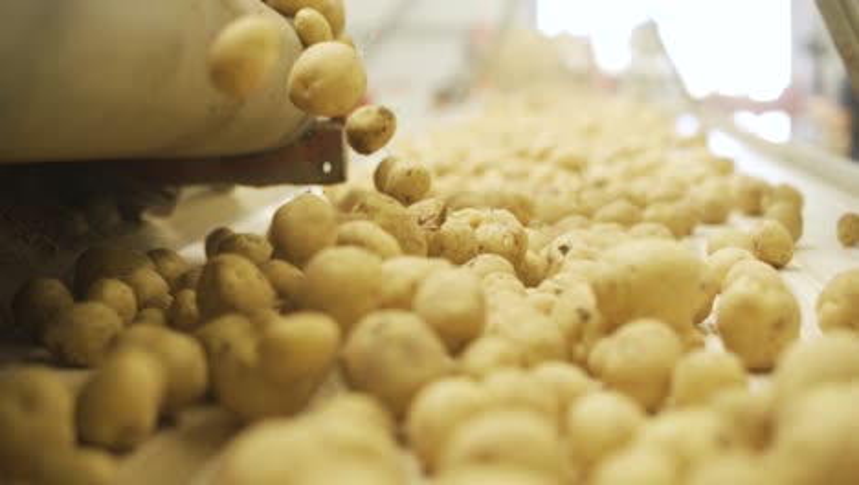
the yellow potato at column 393, row 357 aperture needed: 54 mm.
the potato at column 505, row 443 range from camera: 749 mm.
the yellow potato at column 393, row 357 distance from viewpoint: 873 mm.
